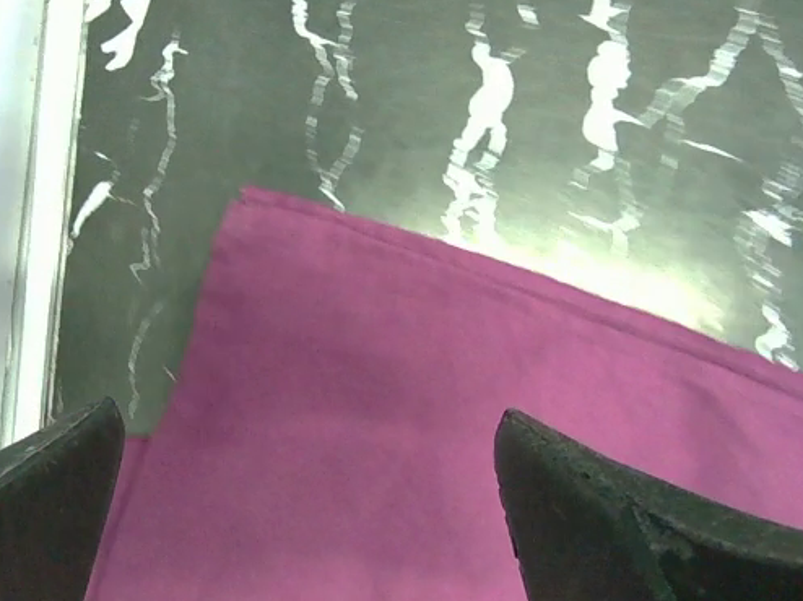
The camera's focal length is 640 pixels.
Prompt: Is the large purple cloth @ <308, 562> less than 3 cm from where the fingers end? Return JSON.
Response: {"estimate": false}

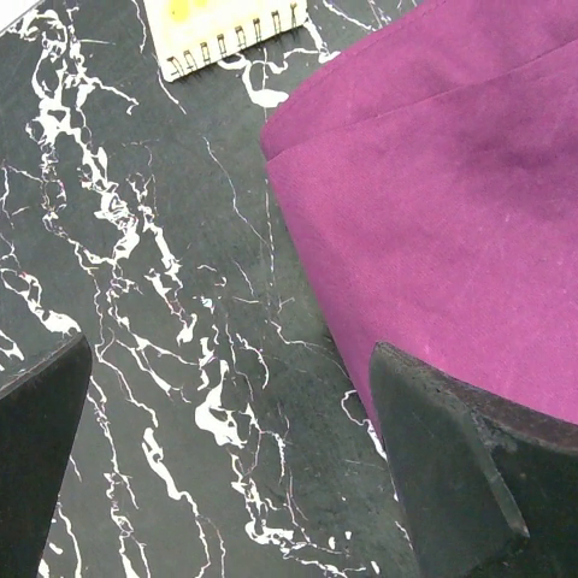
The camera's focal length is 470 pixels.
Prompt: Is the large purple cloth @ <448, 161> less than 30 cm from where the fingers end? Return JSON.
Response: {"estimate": true}

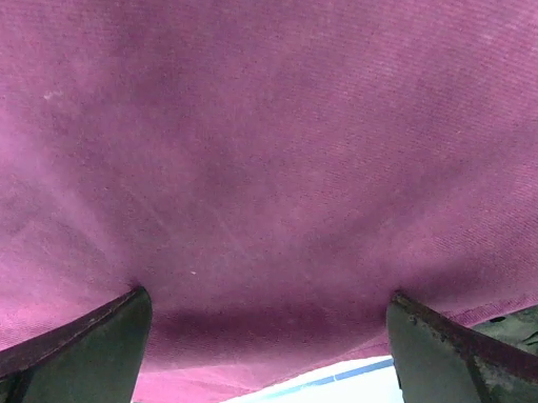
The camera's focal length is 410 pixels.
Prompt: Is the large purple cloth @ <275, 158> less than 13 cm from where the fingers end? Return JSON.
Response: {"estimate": true}

